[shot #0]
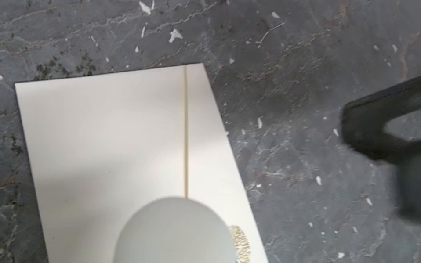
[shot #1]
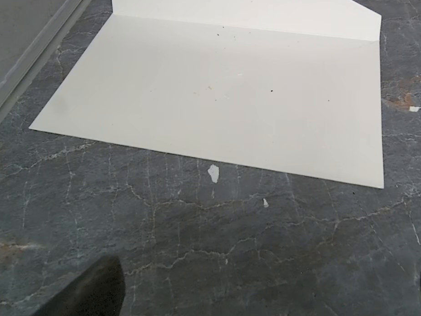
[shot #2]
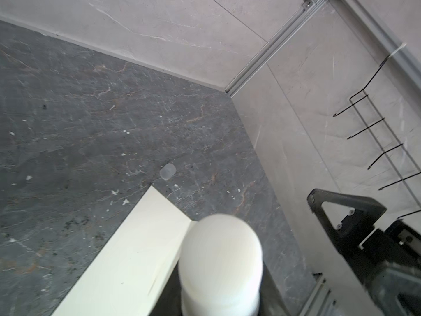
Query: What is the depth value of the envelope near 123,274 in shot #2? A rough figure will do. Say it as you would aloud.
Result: thirty-one centimetres
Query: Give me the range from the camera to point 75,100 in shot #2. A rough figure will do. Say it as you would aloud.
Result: thirty-eight centimetres
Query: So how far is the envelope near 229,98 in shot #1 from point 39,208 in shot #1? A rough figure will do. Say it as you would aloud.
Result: twelve centimetres
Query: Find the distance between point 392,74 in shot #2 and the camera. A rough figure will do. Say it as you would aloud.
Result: forty-nine centimetres
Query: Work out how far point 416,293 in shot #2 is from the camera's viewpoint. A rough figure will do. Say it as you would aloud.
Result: eleven centimetres
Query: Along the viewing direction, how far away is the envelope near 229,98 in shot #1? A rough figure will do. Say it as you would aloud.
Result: twenty centimetres
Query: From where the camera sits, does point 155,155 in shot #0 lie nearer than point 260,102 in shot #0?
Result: yes
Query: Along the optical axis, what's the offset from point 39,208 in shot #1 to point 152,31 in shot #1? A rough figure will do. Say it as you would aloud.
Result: five centimetres
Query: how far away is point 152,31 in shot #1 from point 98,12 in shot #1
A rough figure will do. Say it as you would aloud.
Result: six centimetres
